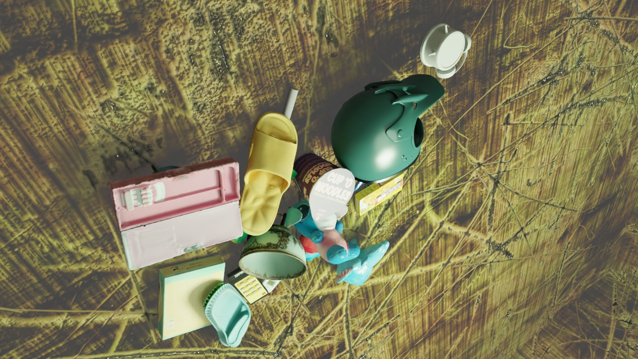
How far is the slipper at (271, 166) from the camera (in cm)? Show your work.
Opposite edges: (280, 113), (256, 235)
True size across the line of sight ≈ 25.9 cm
Apparent size = √((280 - 256)² + (235 - 113)²) = 124 px
Focal length ≈ 460 px
Depth = focal length · true size / apparent size = 460 · 25.9 / 124 = 96.1 cm
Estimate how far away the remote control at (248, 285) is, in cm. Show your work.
Opposite edges: (233, 270), (260, 299)
True size across the line of sight ≈ 9.9 cm
Apparent size = √((260 - 233)² + (299 - 270)²) = 40 px
Depth = focal length · true size / apparent size = 460 · 9.9 / 40 = 113.8 cm
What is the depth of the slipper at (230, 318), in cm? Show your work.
Opposite edges: (213, 289), (241, 340)
True size across the line of sight ≈ 14.5 cm
Apparent size = √((241 - 213)² + (340 - 289)²) = 58 px
Depth = focal length · true size / apparent size = 460 · 14.5 / 58 = 115.0 cm
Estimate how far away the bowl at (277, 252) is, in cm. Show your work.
Opposite edges: (238, 263), (306, 263)
True size across the line of sight ≈ 16.0 cm
Apparent size = 306 - 238 = 68 px
Depth = focal length · true size / apparent size = 460 · 16.0 / 68 = 108.2 cm
